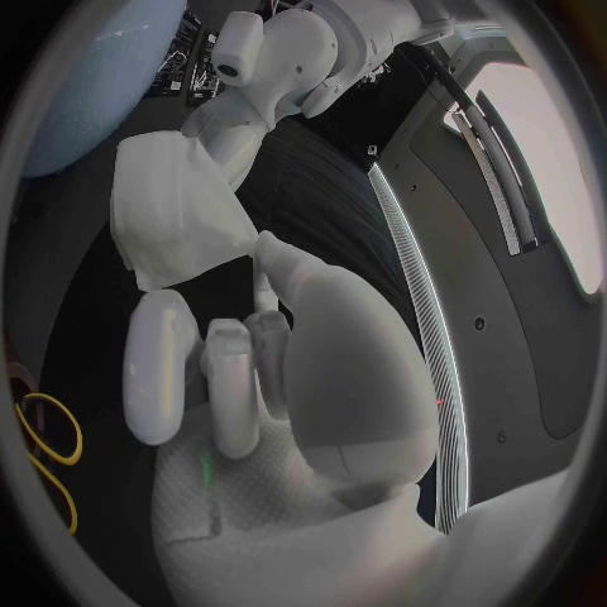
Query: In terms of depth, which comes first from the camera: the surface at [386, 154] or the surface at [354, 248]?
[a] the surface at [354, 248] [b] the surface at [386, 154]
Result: [a] the surface at [354, 248]
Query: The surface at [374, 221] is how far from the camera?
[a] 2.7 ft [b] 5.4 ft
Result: [b] 5.4 ft
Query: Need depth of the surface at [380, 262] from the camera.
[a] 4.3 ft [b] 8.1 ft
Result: [a] 4.3 ft
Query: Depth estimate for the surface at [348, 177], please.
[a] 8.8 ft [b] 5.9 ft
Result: [b] 5.9 ft
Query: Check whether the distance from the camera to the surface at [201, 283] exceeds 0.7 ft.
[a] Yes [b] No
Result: [a] Yes
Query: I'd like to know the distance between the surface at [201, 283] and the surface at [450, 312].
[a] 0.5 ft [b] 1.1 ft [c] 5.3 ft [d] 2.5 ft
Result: [c] 5.3 ft
